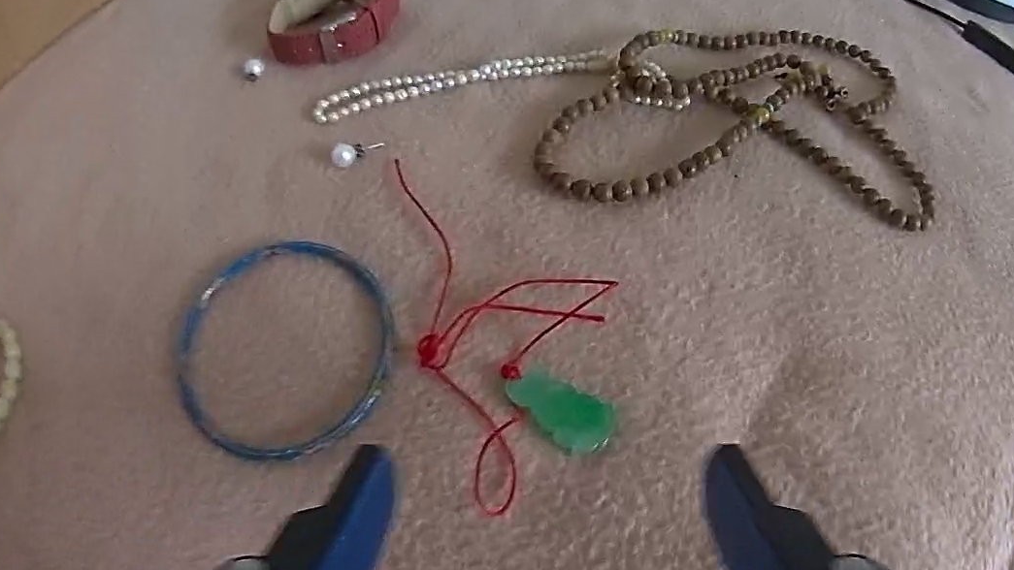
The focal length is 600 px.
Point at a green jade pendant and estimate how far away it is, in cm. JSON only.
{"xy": [580, 423], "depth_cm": 15.4}
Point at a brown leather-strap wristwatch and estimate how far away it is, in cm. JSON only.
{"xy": [316, 7], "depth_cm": 24.2}
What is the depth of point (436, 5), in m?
0.250
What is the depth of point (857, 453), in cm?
15.1
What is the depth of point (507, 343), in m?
0.165
